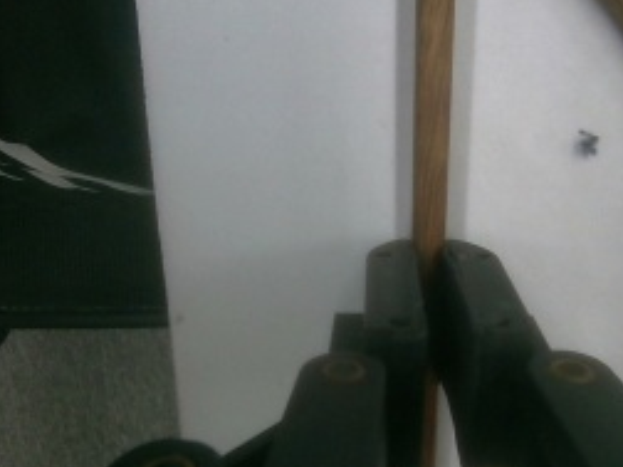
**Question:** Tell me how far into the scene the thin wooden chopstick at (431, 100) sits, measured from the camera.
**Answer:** It's roughly 0.102 metres from the lens.

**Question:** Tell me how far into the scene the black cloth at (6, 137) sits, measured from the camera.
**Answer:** It's roughly 0.196 metres from the lens.

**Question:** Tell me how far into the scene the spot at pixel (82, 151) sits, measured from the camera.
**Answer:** It's roughly 0.207 metres from the lens.

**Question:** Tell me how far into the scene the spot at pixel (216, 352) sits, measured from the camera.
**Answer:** It's roughly 0.119 metres from the lens.

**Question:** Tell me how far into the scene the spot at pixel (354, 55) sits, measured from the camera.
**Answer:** It's roughly 0.105 metres from the lens.

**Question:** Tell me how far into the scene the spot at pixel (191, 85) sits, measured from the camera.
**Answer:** It's roughly 0.111 metres from the lens.

